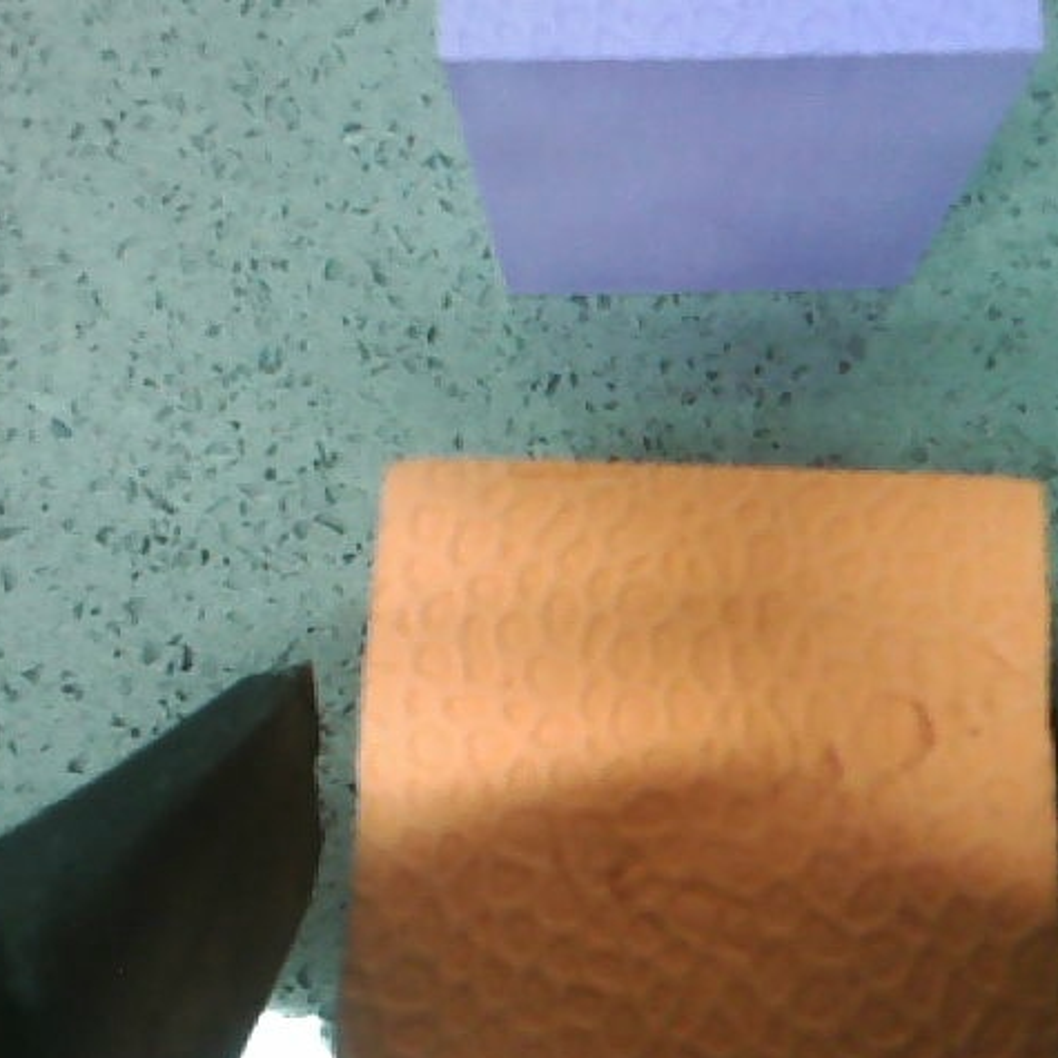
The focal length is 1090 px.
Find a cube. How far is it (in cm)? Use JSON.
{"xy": [669, 145], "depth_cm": 12.4}
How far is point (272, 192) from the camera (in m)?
0.171
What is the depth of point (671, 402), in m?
0.164
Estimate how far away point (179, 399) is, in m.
0.164
